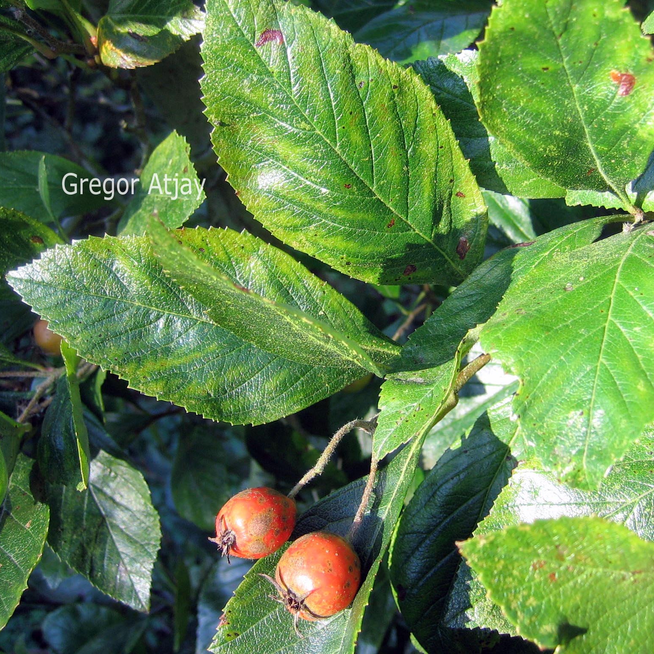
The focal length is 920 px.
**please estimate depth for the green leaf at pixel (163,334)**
About 19.9 centimetres.

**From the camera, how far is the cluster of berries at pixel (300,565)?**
About 18.4 centimetres.

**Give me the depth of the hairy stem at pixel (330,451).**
About 19.8 centimetres.

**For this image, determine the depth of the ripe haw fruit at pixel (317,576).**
About 18.1 centimetres.

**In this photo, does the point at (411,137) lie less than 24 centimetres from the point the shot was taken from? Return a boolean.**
True

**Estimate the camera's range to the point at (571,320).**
About 15.9 centimetres.

